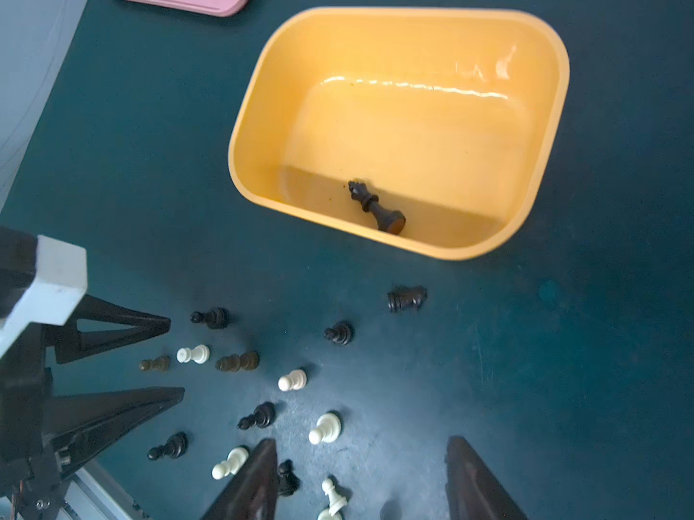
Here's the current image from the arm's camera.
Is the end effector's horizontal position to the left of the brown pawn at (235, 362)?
no

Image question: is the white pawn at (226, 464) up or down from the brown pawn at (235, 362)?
down

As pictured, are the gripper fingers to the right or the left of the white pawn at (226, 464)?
right

